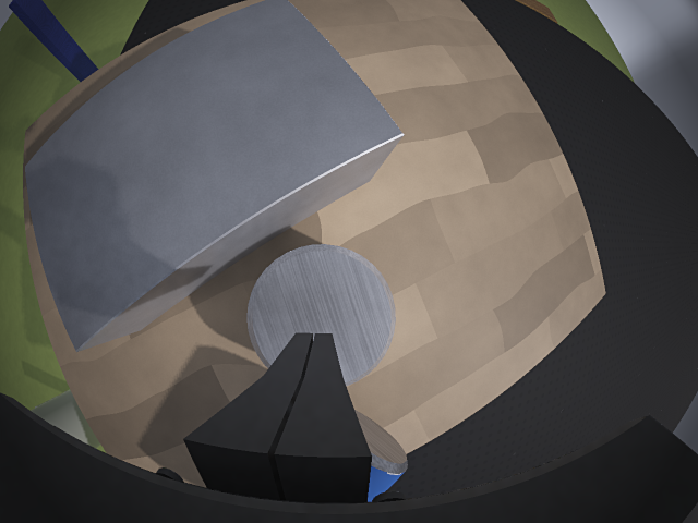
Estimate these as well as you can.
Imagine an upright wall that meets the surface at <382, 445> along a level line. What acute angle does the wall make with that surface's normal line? Approximately 90°
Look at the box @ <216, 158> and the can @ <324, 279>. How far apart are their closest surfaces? Approximately 1.6 cm
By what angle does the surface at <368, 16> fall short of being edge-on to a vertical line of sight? Approximately 90°
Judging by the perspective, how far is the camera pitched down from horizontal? Approximately 80°
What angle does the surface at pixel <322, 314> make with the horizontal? Approximately 0°
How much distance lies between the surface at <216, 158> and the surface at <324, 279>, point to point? Approximately 8.3 cm
